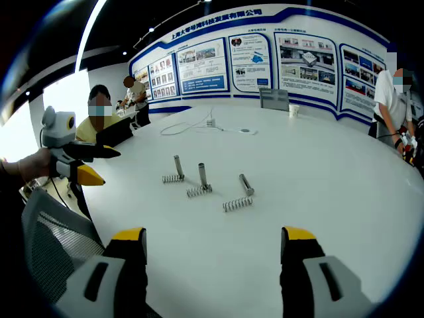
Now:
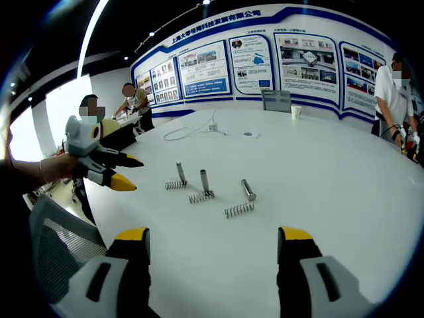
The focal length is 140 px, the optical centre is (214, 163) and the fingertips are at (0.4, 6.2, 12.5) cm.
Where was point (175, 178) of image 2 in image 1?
[172, 172]
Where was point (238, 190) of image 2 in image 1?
[236, 184]
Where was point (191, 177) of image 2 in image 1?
[189, 171]
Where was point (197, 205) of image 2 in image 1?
[195, 199]
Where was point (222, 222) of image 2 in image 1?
[220, 218]
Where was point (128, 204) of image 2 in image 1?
[124, 199]
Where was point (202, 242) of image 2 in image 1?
[200, 237]
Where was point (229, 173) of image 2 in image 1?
[227, 166]
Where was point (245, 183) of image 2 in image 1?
[243, 177]
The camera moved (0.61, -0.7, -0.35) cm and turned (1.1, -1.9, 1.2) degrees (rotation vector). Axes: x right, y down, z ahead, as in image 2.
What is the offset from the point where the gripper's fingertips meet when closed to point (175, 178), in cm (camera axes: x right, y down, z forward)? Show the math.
Match in image 1: (172, 172)
Lens distortion: small
Without the rotation = (172, 172) rotated by (-1.1, 1.9, -1.2) degrees = (177, 175)
Disparity in y = 175 - 178 = -3 px, too small to triangulate
Estimated depth ≈ 35.4 cm
Right of the camera ≈ -10.3 cm
Down from the camera ≈ 3.8 cm
Offset = (right, down, depth) - fingertips = (-10.3, 3.8, 35.4) - (0.4, 6.2, 12.5) = (-10.7, -2.4, 22.9) cm
Between the fingers? no
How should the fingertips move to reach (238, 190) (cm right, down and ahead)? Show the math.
Match in image 1: (236, 184)
Lens distortion: small
Without the rotation = (236, 184) rotated by (-1.1, 1.9, -1.2) degrees = (241, 186)
Disparity in y = 186 - 190 = -4 px, too small to triangulate
Estimated depth ≈ 29.0 cm
Right of the camera = (x - centre x) * depth / focal length = (238 - 214) * 29.0 / 140 = 5.0 cm
Down from the camera = (y - centre y) * depth / focal length = (190 - 163) * 29.0 / 140 = 5.6 cm
Offset = (right, down, depth) - fingertips = (5.0, 5.6, 29.0) - (0.4, 6.2, 12.5) = (4.6, -0.6, 16.5) cm
Between the fingers? no
